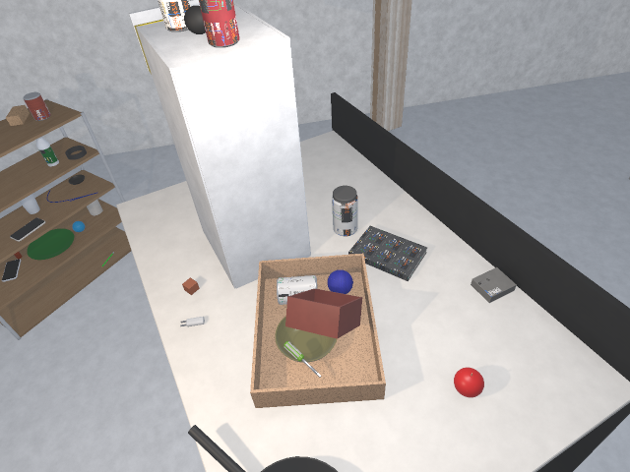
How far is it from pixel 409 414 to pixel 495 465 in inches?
7.66

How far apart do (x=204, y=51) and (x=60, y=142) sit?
1830 millimetres

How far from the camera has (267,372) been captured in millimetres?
1084

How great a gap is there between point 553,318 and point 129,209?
55.20 inches

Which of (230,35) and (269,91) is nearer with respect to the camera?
(230,35)

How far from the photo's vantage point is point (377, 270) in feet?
4.279

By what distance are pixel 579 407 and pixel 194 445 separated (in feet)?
4.686

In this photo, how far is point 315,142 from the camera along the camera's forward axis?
1840 mm

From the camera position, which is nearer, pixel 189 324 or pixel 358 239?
pixel 189 324

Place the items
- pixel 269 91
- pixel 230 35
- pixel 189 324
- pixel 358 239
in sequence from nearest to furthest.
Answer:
pixel 230 35
pixel 269 91
pixel 189 324
pixel 358 239

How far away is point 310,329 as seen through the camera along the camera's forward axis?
1015 millimetres

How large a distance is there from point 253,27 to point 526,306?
3.224 feet

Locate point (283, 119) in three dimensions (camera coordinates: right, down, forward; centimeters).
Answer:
(-7.4, -27.2, 102.3)

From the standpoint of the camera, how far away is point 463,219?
1.334 meters

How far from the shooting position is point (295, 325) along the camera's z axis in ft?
3.389

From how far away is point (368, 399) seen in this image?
3.334 feet

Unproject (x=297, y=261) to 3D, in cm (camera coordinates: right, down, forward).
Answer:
(-4.9, 7.2, 125.7)

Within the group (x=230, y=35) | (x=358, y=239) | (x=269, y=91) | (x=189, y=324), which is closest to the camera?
(x=230, y=35)

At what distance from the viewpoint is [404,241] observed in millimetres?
1355

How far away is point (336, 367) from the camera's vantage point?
108.2 cm

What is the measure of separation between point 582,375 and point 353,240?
70.0 cm

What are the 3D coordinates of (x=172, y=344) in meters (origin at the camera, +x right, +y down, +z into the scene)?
(-0.376, 0.288, 1.163)
